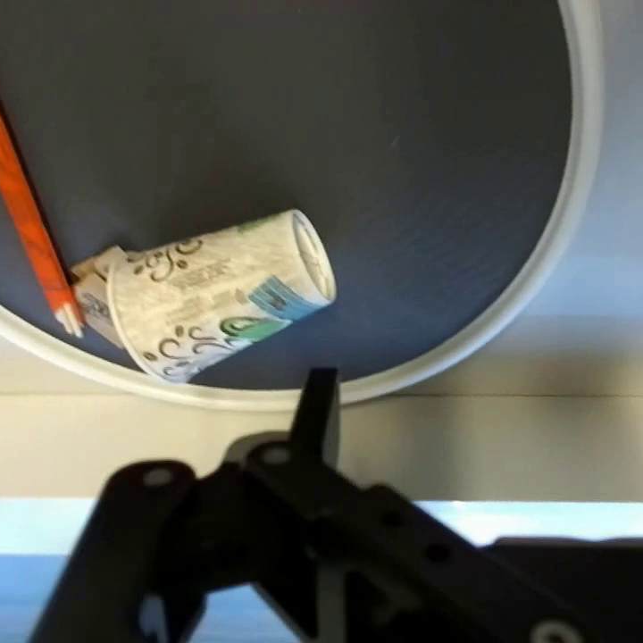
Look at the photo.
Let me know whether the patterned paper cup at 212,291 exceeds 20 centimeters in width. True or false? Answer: False.
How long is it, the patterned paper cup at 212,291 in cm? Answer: 13.2 centimeters.
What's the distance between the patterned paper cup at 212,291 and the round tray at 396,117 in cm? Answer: 14.2 centimeters.
